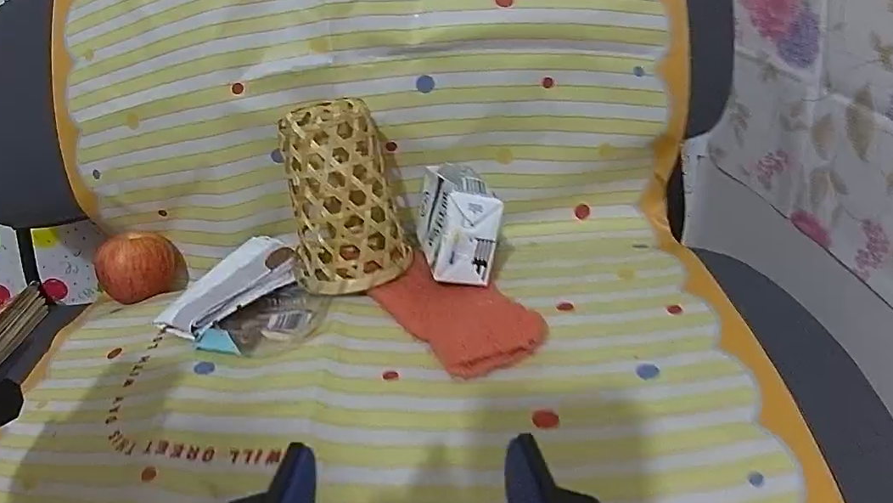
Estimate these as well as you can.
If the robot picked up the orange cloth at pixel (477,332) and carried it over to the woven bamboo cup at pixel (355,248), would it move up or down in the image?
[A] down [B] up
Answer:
B
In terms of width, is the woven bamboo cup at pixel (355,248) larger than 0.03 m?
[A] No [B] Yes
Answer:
B
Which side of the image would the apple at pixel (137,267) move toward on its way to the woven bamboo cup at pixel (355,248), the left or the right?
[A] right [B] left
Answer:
A
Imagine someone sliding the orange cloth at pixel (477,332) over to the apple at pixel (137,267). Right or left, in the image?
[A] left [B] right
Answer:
A
